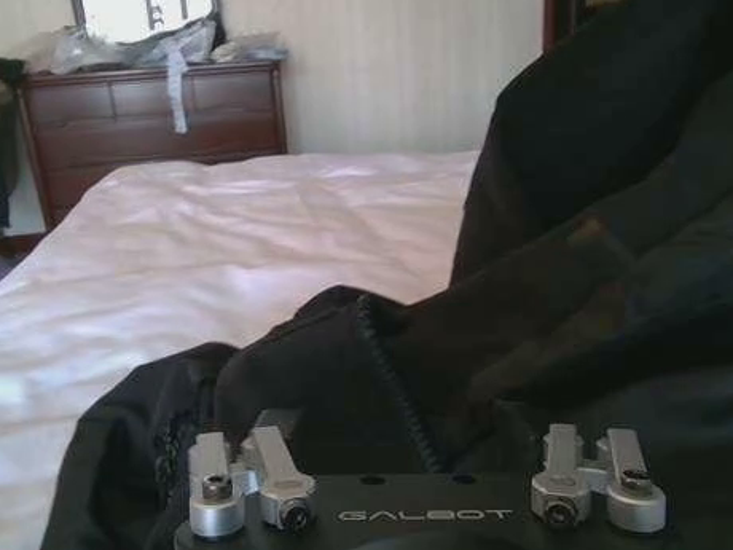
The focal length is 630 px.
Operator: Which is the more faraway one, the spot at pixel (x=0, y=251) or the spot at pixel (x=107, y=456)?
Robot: The spot at pixel (x=0, y=251).
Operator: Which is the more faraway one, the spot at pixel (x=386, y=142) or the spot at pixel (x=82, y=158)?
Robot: The spot at pixel (x=386, y=142).
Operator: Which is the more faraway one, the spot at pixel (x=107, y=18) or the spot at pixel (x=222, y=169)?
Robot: The spot at pixel (x=107, y=18).
